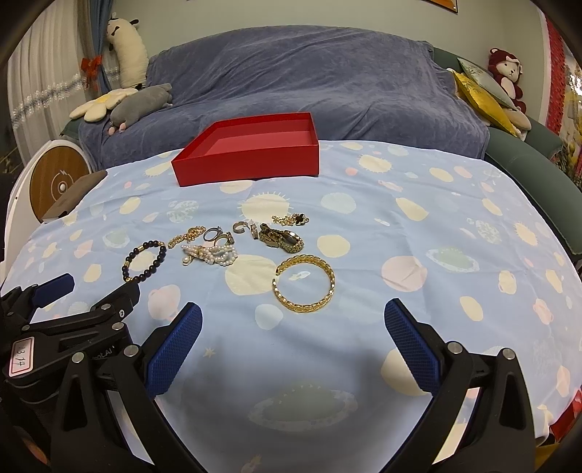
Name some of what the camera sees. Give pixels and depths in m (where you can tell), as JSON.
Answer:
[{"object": "dark bead bracelet", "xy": [143, 260]}, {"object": "empty red box", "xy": [249, 149]}, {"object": "gold watch", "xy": [283, 238], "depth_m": 0.233}, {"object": "gold cuff bangle", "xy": [303, 283]}]

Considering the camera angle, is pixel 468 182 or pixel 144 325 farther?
pixel 468 182

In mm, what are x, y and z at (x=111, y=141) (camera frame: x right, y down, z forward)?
(-978, -515, 844)

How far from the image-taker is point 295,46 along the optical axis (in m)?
0.953

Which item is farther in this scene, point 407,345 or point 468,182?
point 468,182

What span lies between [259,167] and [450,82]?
1.499m

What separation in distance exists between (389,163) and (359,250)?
233 mm

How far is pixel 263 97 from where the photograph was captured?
88.9 centimetres

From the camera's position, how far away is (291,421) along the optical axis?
0.373 feet

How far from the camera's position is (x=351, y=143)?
1.461 feet

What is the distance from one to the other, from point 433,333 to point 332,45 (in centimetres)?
147.2

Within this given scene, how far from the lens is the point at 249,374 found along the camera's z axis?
0.461ft

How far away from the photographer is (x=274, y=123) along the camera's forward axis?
489 millimetres

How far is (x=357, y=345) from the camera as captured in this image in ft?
0.504

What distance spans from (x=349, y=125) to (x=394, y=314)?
86.0cm

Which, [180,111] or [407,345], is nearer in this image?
[407,345]

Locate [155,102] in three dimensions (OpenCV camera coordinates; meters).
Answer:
(-0.802, -0.790, 0.966)

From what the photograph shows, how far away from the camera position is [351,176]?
33.4cm
